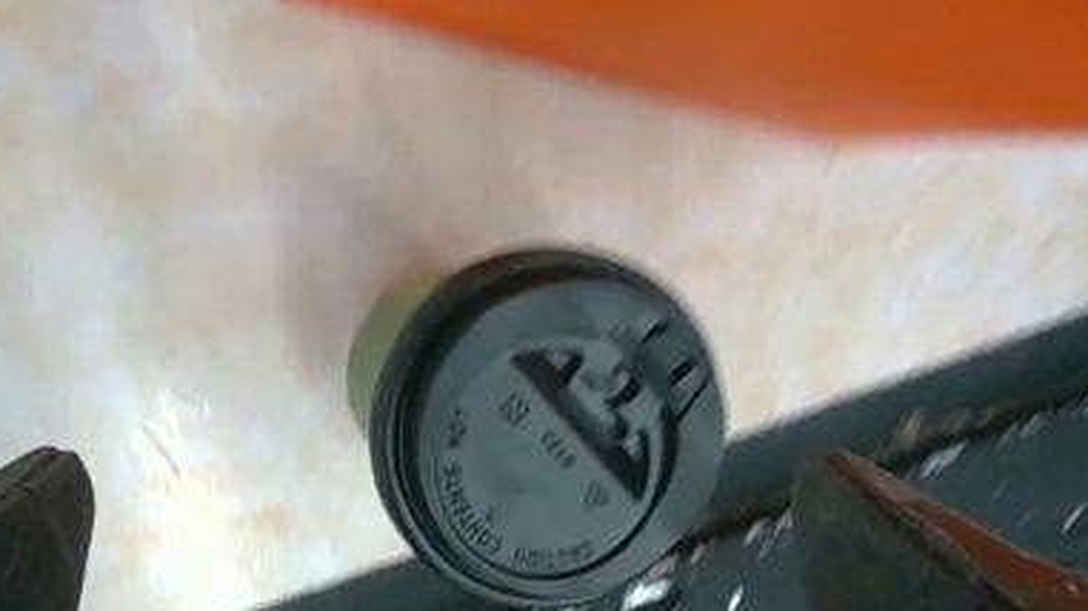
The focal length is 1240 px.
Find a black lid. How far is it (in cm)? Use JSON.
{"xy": [546, 432], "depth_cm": 29.3}
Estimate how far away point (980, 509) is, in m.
0.470
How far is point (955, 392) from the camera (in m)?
0.469
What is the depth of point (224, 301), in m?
0.386
